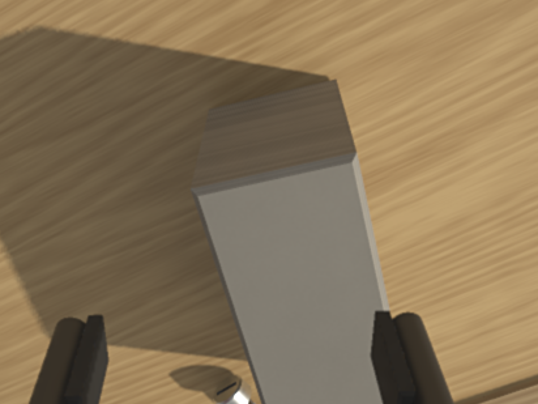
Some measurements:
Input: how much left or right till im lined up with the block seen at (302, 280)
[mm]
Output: right by 13 mm
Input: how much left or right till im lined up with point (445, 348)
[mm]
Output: right by 64 mm
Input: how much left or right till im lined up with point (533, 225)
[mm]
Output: right by 82 mm
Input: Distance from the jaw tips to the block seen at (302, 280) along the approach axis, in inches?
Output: 1.2 in
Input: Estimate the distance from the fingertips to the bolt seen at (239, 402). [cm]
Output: 10.6 cm
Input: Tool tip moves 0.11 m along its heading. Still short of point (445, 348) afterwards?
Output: no
